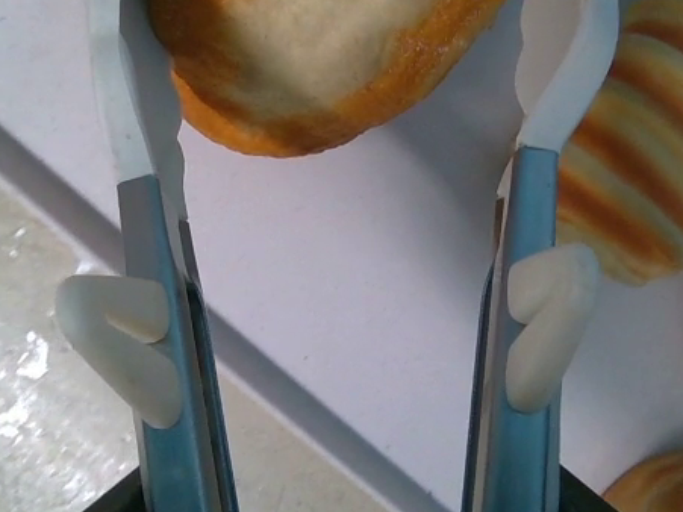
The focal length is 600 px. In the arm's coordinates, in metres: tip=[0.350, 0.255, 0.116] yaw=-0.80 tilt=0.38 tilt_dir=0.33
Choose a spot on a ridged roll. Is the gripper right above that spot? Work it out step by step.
Ridged roll: at (671, 132)
Spot straight below the gripper: (296, 334)
Gap right in the picture ≈ 0.104 m
Gap up in the picture ≈ 0.062 m
Picture right, in the arm's axes = (cos(yaw), sin(yaw)) = (cos(-0.80), sin(-0.80)) = (0.697, -0.717)
Picture up, in the arm's axes = (-sin(yaw), cos(yaw)) = (0.717, 0.697)
Move = gap right * picture right + gap up * picture up = 0.104 * (0.697, -0.717) + 0.062 * (0.717, 0.697) = (0.117, -0.031) m
Target = tip + move = (0.350, 0.255) + (0.117, -0.031) = (0.467, 0.224) m
Length of the move = sqrt(0.117^2 + (-0.031)^2) = 0.121 m
Lined up (within 0.02 m)? 0.121 >= 0.02, so no
